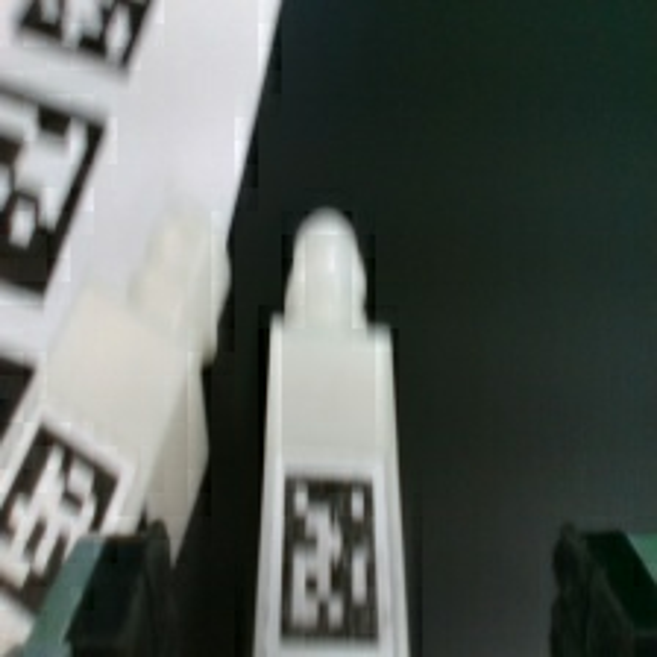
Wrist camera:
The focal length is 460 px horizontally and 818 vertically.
Report the depth value at the surface at (588, 365). -> approximately 0.153 m
Report the depth value at the surface at (183, 547). -> approximately 0.120 m
Report the depth value at the surface at (177, 274). -> approximately 0.123 m
Report the depth value at the surface at (136, 379). -> approximately 0.107 m
Report the depth value at the surface at (432, 121). -> approximately 0.181 m
Report the depth value at the surface at (579, 497). -> approximately 0.138 m
